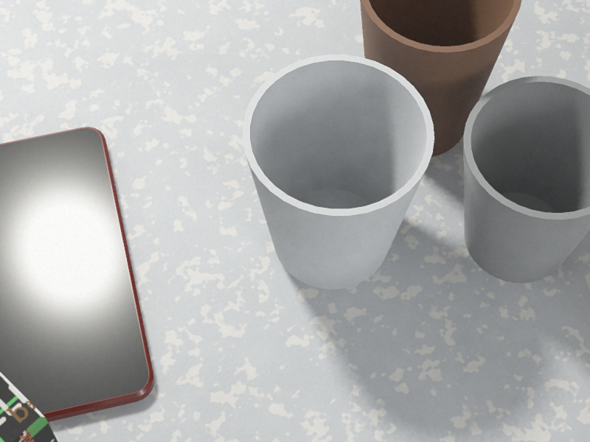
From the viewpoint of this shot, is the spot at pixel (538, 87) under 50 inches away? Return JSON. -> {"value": true}
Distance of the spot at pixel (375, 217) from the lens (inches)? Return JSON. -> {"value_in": 18.6}
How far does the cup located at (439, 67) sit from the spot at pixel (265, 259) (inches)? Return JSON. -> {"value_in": 4.8}
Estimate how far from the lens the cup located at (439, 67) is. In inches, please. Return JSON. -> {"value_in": 19.8}
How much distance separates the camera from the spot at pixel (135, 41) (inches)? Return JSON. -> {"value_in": 24.2}
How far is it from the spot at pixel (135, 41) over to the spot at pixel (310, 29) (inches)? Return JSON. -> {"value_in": 3.5}
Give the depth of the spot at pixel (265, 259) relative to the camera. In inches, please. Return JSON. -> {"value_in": 21.9}
